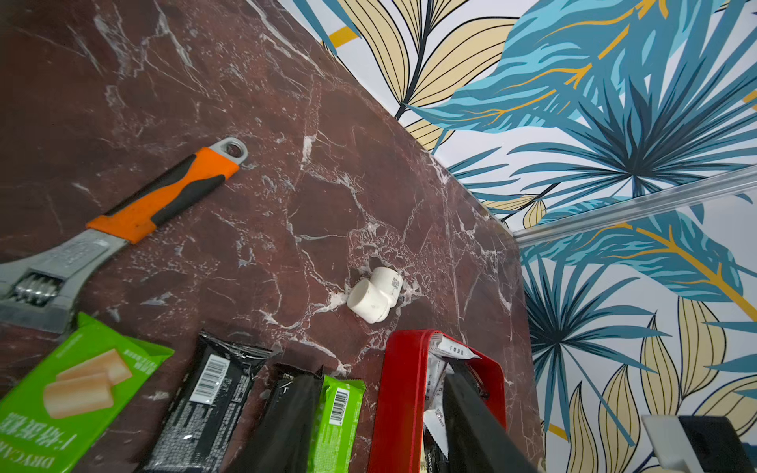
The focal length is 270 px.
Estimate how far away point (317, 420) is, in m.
0.23
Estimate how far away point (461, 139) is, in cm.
51.8
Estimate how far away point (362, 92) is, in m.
0.41
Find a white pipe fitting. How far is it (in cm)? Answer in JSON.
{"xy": [374, 294], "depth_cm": 27.7}
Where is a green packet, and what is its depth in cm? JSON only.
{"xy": [67, 401], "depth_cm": 13.8}
